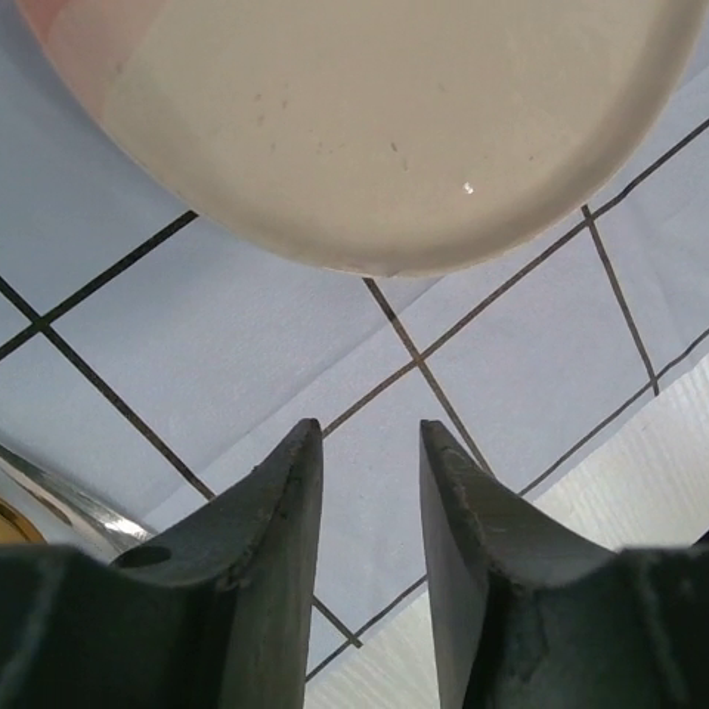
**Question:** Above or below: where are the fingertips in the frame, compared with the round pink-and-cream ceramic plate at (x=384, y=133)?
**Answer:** below

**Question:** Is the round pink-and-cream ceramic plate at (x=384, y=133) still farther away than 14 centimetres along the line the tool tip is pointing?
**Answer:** no

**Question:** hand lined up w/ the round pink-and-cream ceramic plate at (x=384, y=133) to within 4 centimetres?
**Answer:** yes

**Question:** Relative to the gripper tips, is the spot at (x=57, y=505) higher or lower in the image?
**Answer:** lower

